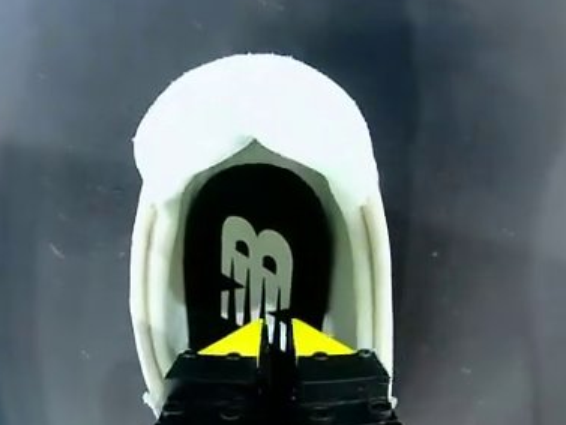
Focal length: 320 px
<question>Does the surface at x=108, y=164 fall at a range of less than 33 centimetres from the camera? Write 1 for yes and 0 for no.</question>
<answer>1</answer>
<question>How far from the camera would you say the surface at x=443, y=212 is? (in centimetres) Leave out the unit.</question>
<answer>17.2</answer>
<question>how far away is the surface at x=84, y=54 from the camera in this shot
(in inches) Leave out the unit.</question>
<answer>6.6</answer>
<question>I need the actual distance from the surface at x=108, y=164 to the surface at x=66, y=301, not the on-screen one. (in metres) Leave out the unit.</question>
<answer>0.098</answer>
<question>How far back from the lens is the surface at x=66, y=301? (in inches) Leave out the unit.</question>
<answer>6.8</answer>
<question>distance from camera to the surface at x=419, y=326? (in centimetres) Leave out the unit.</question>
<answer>17.4</answer>
